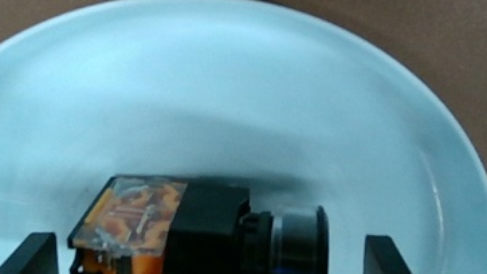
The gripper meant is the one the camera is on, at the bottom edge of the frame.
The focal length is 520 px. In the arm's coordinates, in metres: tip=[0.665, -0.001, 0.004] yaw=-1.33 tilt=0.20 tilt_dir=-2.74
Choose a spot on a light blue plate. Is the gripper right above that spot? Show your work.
Light blue plate: pixel (252, 93)
Where the gripper would land: (210, 263)
Error right in the picture ≈ 0.015 m
Error up in the picture ≈ 0.055 m
Picture right, in the arm's axes = (cos(yaw), sin(yaw)) = (cos(-1.33), sin(-1.33)) = (0.238, -0.971)
Picture up, in the arm's axes = (-sin(yaw), cos(yaw)) = (0.971, 0.238)
Move = error right × picture right + error up × picture up = 0.015 × (0.238, -0.971) + 0.055 × (0.971, 0.238) = (0.057, -0.001) m
Target = tip + move = (0.665, -0.001) + (0.057, -0.001) = (0.722, -0.002) m
Distance to move = √(0.057² + (-0.001)²) = 0.057 m
Lined up (within 0.02 m)? 0.057 ≥ 0.02, so no
